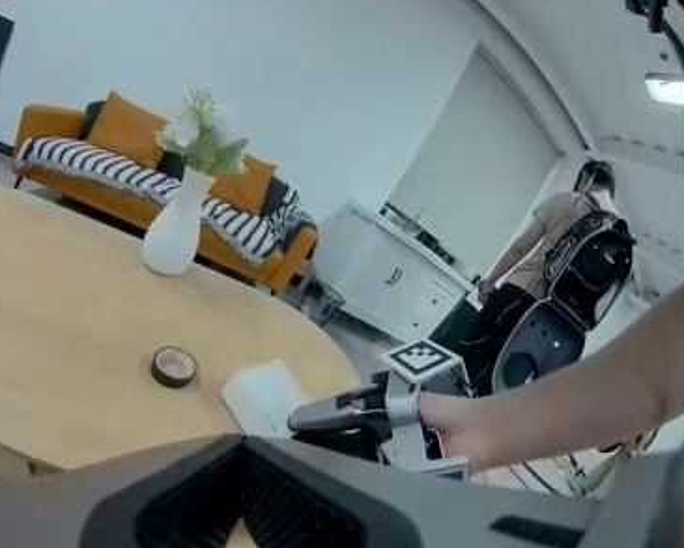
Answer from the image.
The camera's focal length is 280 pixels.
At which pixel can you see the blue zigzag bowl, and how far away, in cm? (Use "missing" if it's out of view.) missing
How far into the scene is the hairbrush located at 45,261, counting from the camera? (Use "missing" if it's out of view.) missing
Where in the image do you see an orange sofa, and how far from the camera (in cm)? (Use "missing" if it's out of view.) 51,126, 89.8 centimeters
